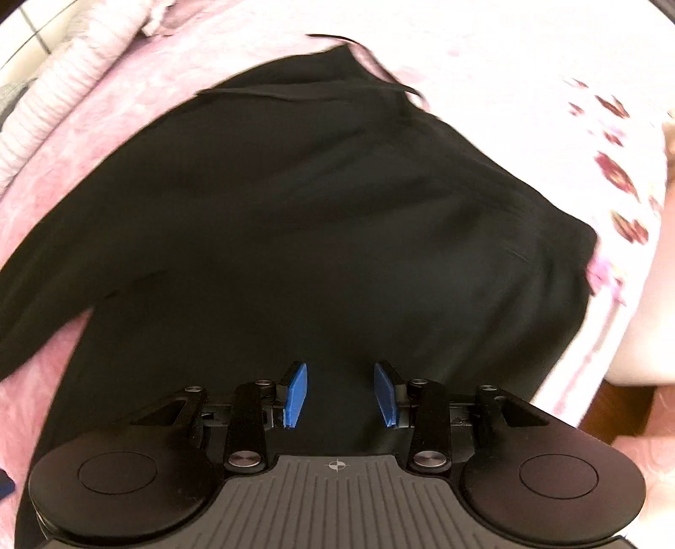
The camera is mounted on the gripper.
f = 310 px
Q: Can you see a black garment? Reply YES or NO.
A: YES.
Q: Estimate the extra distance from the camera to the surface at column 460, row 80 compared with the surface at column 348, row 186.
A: My estimate is 5.1 centimeters.
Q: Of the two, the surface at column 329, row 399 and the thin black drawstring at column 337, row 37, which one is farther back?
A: It would be the thin black drawstring at column 337, row 37.
